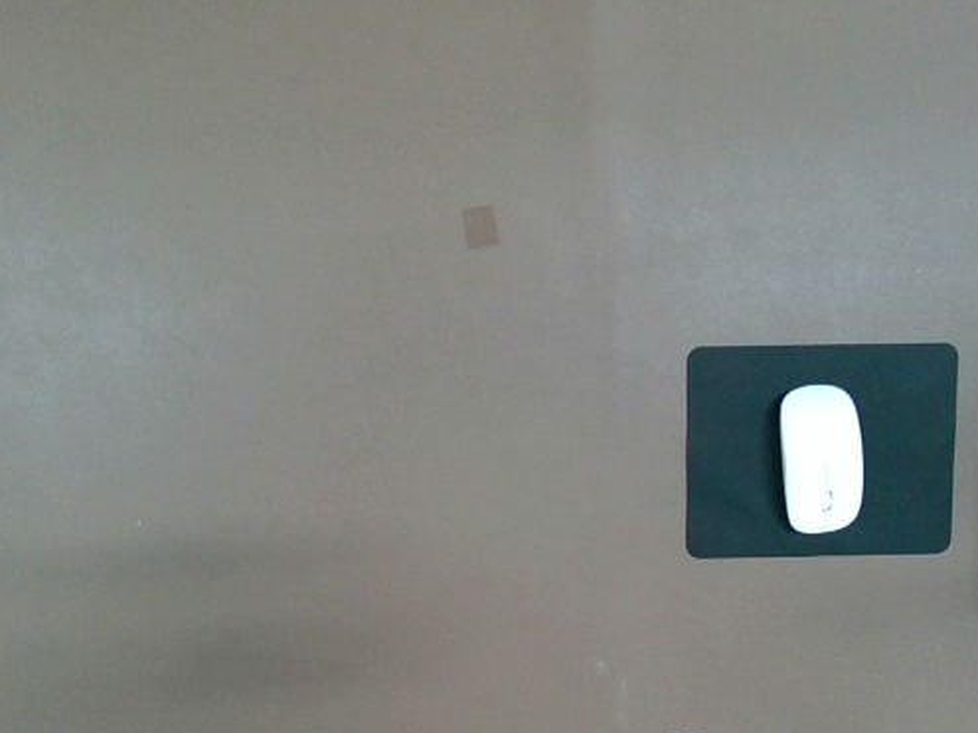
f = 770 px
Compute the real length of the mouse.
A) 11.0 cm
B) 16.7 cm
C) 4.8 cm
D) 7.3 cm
A

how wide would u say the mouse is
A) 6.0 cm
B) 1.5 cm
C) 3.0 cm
A

